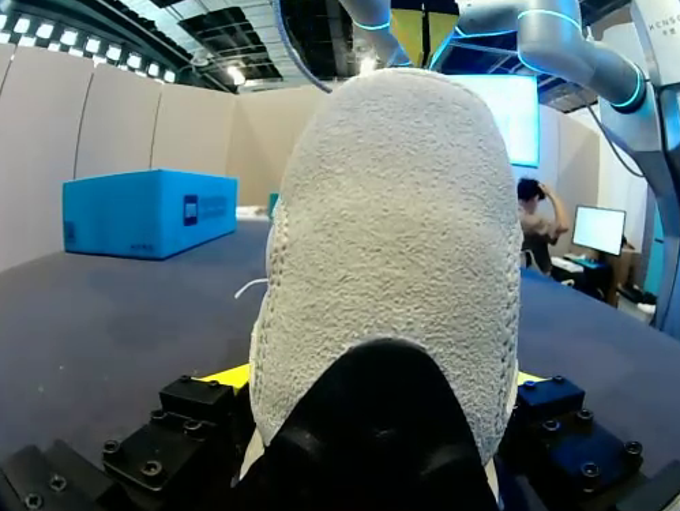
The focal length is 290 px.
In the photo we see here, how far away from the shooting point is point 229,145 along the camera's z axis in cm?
250.0

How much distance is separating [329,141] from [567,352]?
233mm

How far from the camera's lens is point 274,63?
178.58 inches

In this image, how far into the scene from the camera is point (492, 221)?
6.2 centimetres

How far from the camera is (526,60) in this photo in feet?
1.083

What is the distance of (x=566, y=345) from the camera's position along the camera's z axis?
17.8cm

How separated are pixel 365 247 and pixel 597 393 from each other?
0.608 feet

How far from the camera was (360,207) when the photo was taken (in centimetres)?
6.4

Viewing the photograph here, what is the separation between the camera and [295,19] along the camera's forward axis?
3621mm

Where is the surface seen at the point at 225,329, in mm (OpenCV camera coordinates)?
(-91, 57, 209)

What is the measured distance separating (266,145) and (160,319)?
2.574 m

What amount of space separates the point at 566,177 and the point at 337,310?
2.887 m

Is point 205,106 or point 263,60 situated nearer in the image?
point 205,106

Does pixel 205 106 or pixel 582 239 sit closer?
pixel 582 239

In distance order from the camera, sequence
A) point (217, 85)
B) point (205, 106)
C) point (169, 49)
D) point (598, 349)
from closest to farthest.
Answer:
point (598, 349) < point (205, 106) < point (169, 49) < point (217, 85)

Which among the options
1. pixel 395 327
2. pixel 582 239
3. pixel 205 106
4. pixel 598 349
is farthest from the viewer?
pixel 205 106

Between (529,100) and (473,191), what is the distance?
1.996 meters

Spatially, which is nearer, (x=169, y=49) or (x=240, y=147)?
(x=240, y=147)

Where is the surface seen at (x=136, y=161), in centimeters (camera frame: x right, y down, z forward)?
(-175.2, -77.7, 190.8)

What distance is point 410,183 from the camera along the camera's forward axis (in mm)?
64

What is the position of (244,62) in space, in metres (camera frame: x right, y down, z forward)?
(-2.047, -3.851, 4.636)

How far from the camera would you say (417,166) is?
0.064m

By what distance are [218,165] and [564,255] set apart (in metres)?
3.349
